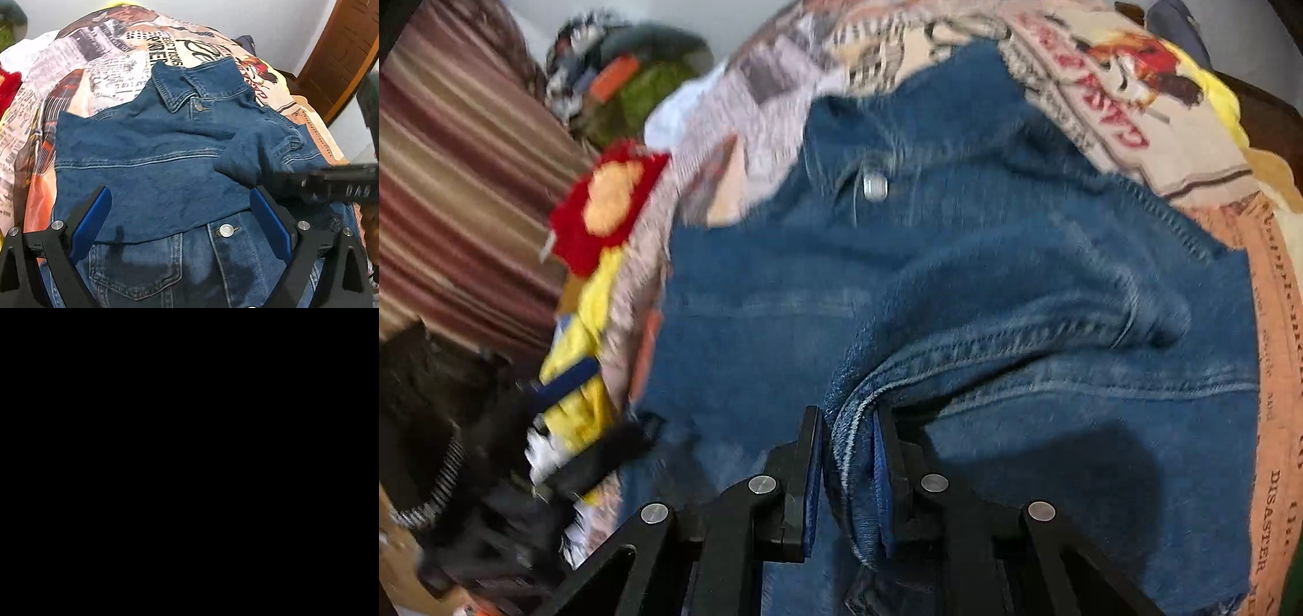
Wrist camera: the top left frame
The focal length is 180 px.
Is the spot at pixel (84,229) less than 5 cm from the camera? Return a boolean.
false
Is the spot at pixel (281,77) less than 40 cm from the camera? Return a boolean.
false
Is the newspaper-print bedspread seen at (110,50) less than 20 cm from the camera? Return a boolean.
false
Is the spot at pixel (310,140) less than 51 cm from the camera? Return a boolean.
true
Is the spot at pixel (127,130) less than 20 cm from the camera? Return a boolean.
false
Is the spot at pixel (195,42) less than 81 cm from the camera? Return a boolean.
true
